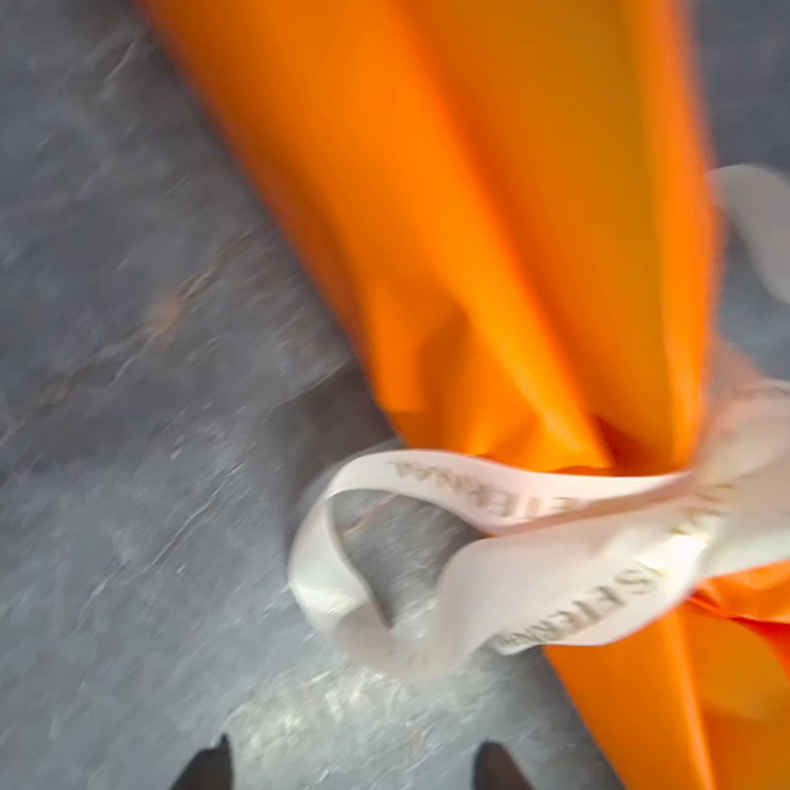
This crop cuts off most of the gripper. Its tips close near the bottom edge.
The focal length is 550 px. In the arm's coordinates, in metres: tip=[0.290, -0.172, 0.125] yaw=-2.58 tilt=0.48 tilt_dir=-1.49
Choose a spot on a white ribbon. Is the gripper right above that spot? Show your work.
White ribbon: at (598, 552)
Where the gripper would land: (262, 596)
Error right in the picture ≈ 0.088 m
Error up in the picture ≈ 0.026 m
Picture right, in the arm's axes = (cos(yaw), sin(yaw)) = (cos(-2.58), sin(-2.58)) = (-0.846, -0.533)
Picture up, in the arm's axes = (-sin(yaw), cos(yaw)) = (0.533, -0.846)
Move = error right * picture right + error up * picture up = 0.088 * (-0.846, -0.533) + 0.026 * (0.533, -0.846) = (-0.061, -0.069) m
Target = tip + move = (0.290, -0.172) + (-0.061, -0.069) = (0.229, -0.241) m
Length of the move = sqrt((-0.061)^2 + (-0.069)^2) = 0.092 m
Lined up (within 0.02 m)? 0.092 >= 0.02, so no
